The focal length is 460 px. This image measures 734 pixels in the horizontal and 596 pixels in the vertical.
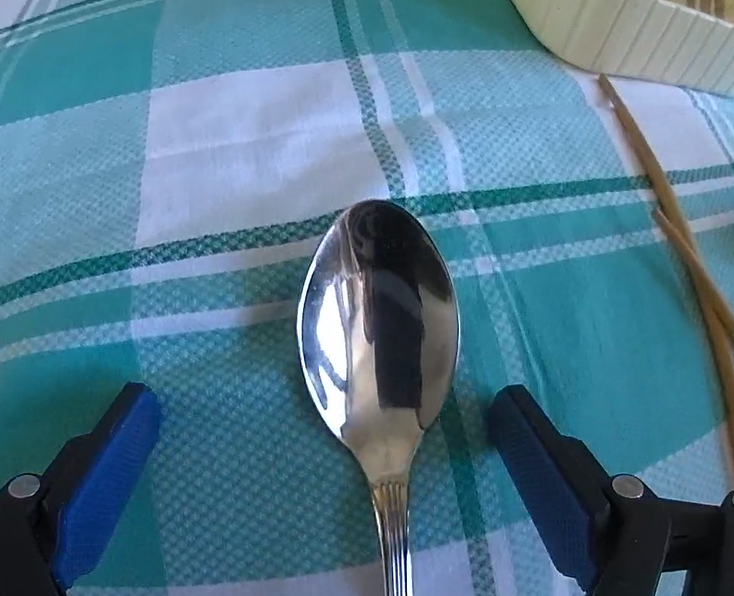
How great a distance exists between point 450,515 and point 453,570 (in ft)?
0.050

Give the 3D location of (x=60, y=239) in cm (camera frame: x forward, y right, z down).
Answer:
(12.5, -9.8, -1.8)

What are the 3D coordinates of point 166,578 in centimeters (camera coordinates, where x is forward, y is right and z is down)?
(9.5, -4.9, 7.3)

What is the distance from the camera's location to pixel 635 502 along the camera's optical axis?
0.229ft

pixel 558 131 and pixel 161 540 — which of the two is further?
pixel 558 131

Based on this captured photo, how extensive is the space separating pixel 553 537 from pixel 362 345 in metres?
0.060

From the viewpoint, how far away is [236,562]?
0.100 metres

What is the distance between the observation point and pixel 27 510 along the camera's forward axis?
0.059 metres

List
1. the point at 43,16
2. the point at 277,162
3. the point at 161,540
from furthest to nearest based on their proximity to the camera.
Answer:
the point at 43,16
the point at 277,162
the point at 161,540

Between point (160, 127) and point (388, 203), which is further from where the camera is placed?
point (160, 127)

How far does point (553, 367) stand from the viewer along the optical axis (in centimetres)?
12.5

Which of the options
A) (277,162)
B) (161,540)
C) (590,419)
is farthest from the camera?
(277,162)

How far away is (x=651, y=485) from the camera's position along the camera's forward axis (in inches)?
4.50

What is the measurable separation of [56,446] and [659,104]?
0.271 metres

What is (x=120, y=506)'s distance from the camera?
8.4 centimetres

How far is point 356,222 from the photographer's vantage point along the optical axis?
0.364 ft

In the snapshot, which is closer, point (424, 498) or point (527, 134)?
point (424, 498)

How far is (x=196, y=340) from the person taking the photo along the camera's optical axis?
0.389 feet

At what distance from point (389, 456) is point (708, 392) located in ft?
0.377

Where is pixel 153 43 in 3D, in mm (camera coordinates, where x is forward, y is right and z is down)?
(162, -90, -109)

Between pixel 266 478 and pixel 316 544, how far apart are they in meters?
0.021

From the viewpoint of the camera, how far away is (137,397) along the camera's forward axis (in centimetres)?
9.9

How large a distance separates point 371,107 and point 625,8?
0.387ft
